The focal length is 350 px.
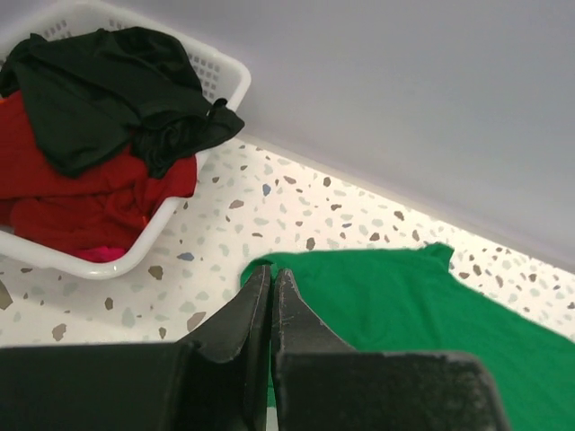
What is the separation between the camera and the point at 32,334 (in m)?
0.341

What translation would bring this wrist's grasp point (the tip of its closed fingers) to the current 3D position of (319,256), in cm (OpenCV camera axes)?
(4.3, 2.7, 32.8)

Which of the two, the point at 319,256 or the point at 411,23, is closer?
the point at 411,23

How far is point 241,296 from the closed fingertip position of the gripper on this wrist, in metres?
0.041

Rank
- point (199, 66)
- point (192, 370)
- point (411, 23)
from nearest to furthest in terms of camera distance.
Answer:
1. point (192, 370)
2. point (411, 23)
3. point (199, 66)

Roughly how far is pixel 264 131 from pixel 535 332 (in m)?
0.512

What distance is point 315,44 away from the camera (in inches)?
17.36

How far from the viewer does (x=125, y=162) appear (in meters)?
0.358

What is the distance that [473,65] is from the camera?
41.3 cm

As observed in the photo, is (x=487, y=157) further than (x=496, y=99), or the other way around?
(x=487, y=157)

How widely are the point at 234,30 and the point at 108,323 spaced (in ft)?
1.264

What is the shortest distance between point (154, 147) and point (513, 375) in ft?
1.773

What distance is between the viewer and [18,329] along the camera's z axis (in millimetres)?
340

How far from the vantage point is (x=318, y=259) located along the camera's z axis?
47.3 cm

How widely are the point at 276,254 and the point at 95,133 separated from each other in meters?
0.246

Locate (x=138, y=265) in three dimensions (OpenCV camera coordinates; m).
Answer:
(-0.180, 0.055, 0.406)

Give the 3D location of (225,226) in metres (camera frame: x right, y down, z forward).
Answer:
(-0.090, 0.011, 0.464)

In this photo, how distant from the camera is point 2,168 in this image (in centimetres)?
31.3

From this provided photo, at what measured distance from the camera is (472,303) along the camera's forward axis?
50.7 centimetres

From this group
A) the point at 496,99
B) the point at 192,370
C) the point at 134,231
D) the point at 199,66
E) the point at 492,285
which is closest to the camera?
the point at 192,370

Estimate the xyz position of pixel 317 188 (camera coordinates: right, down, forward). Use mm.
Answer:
(38, -47, 544)

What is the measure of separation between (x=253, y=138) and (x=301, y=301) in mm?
486

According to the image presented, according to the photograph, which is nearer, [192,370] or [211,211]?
[192,370]

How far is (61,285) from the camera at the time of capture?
1.217ft

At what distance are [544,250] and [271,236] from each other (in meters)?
0.489

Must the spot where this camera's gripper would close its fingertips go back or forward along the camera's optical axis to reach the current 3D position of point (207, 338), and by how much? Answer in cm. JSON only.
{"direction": "back", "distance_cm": 7.2}

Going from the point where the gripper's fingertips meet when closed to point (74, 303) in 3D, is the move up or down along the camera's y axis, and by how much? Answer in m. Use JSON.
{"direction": "down", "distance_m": 0.066}
